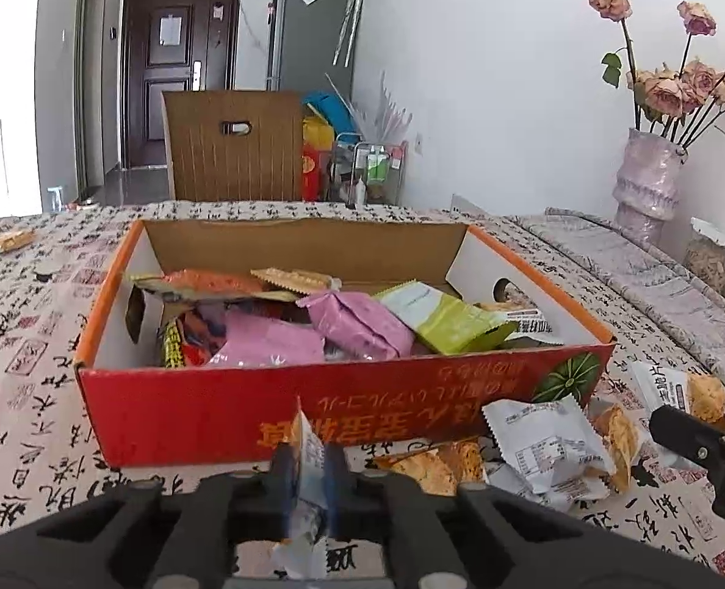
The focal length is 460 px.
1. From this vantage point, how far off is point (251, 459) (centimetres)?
Roughly 23 cm.
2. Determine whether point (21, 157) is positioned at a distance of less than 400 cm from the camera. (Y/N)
Y
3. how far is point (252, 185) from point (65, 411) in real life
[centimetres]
Around 103 cm.
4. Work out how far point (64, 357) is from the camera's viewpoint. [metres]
I'd say 0.28 m.
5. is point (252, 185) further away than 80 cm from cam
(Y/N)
Y
